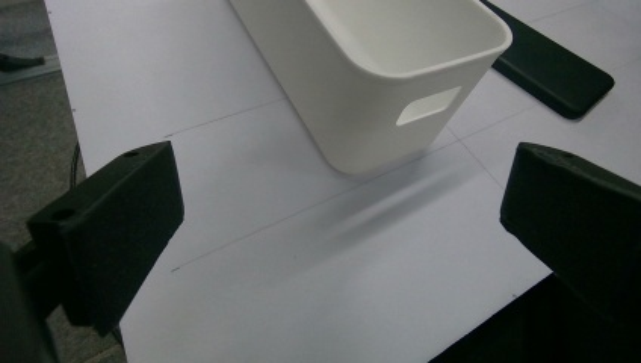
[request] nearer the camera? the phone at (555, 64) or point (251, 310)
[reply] Point (251, 310) is closer to the camera.
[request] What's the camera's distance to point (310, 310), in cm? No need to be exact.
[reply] Point (310, 310) sits about 18 cm away.
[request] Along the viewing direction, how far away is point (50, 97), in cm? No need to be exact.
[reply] Close to 107 cm.
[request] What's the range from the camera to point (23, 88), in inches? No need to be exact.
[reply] I'd say 43 in.
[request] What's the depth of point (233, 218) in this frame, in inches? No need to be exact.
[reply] I'd say 8 in.
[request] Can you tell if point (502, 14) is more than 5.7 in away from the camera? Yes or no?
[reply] yes
